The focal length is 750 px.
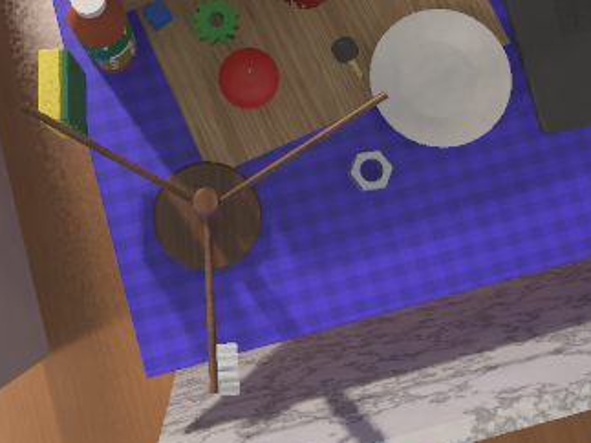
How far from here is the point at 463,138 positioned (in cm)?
81.7

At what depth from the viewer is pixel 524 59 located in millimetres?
831

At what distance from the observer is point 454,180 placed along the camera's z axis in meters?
0.828

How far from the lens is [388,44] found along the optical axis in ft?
2.665

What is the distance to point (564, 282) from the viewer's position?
119.8 cm

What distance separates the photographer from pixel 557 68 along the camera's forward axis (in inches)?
32.80

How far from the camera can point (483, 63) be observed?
2.713ft
